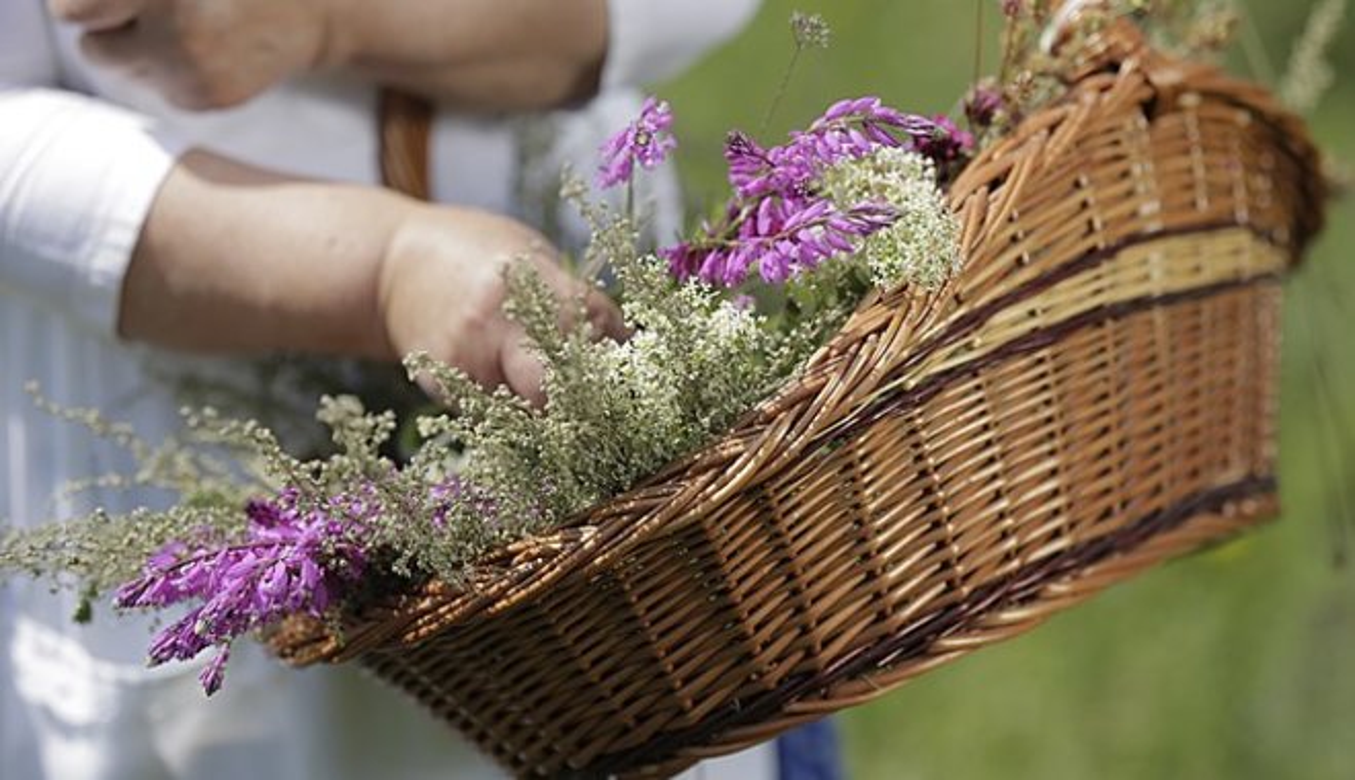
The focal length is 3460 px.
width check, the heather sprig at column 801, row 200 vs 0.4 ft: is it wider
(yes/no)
no
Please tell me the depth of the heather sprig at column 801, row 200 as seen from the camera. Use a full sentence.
In this image, the depth of the heather sprig at column 801, row 200 is roughly 4 ft.
